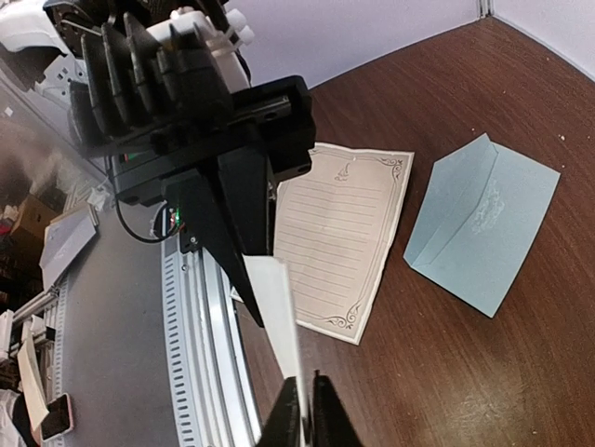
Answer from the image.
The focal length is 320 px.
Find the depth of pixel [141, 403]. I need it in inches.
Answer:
14.8
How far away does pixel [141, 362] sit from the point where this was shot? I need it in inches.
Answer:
16.3
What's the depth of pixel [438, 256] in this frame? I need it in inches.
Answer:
13.2
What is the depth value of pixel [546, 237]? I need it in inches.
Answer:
11.5
